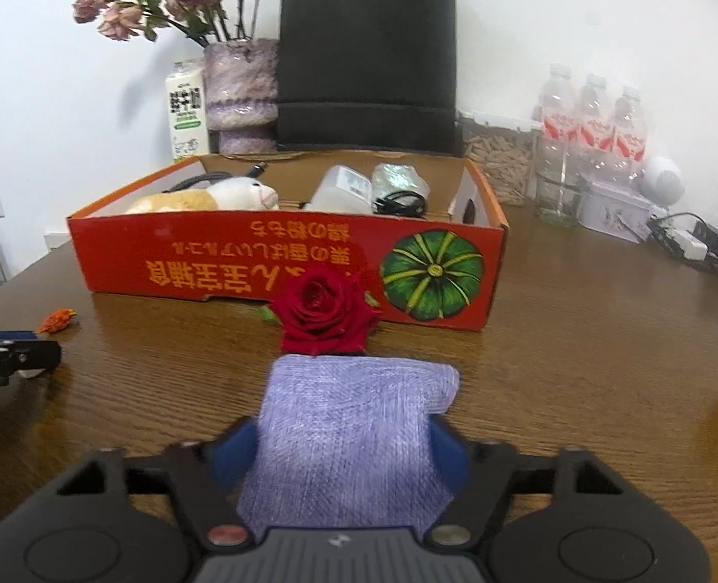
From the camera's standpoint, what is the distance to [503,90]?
0.514 metres

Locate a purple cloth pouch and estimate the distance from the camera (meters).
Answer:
(351,425), 0.140 meters

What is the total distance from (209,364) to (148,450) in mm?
66

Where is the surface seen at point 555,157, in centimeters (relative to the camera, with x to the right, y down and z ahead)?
(26.7, -18.9, 44.7)

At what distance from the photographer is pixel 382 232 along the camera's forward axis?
8.25 inches

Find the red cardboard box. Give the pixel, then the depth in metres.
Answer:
[248, 267], 0.237 metres

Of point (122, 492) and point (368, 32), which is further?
point (368, 32)

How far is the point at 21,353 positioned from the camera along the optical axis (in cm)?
14.3

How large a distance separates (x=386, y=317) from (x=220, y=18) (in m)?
0.524

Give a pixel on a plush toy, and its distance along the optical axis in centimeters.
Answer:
(218,198), 28.9 centimeters

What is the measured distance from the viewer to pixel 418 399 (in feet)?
0.483

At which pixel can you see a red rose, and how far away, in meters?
(325,310), 0.201 meters

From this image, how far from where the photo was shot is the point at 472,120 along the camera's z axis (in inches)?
17.78

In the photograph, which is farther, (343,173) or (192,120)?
(192,120)

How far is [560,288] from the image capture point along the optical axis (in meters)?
0.294

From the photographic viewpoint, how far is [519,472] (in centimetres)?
7.6

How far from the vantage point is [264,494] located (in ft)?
0.380

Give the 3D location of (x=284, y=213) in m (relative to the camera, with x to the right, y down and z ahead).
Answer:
(-0.042, -0.045, 0.212)

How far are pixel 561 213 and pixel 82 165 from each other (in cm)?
109.6

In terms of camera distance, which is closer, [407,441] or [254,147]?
[407,441]
